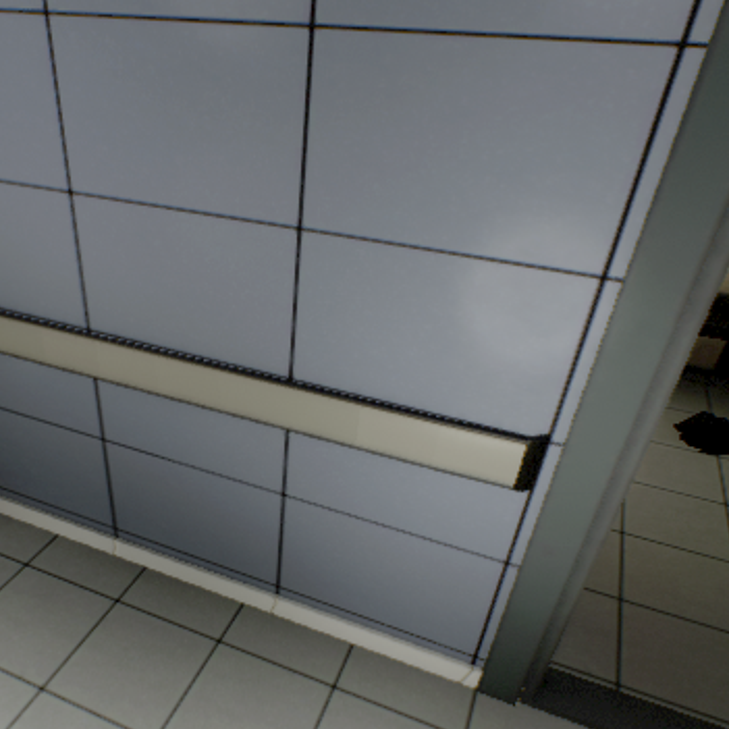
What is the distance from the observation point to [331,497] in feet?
7.79

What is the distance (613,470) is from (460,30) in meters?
1.20

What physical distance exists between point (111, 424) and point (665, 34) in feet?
6.81

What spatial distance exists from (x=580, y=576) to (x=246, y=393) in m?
1.23

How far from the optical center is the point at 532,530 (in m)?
2.16

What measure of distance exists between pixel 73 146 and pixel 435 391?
1.37m

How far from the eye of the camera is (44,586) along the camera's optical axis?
264 cm

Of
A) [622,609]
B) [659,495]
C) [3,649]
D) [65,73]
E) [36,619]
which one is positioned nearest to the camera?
[65,73]

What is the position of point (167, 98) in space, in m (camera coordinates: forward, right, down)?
(1.97, -0.57, -0.74)

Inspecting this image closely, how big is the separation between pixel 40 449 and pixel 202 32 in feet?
5.98

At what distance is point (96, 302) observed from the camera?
2.33 meters

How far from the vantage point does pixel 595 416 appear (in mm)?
1949

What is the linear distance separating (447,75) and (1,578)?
101 inches

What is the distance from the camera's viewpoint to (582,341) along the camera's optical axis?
1.91 m

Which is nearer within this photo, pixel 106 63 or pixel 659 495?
pixel 106 63

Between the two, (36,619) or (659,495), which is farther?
(659,495)

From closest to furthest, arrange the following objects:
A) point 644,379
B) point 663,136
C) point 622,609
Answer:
point 663,136, point 644,379, point 622,609

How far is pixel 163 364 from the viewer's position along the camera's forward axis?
2.28 metres

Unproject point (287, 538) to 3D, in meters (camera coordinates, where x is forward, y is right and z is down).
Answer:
(2.52, -0.30, 0.69)

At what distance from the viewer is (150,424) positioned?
2.49 m

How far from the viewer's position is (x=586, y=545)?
7.03 feet

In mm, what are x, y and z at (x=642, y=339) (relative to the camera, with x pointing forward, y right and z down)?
(1836, 675, -42)

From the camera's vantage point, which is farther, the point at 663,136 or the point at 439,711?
the point at 439,711
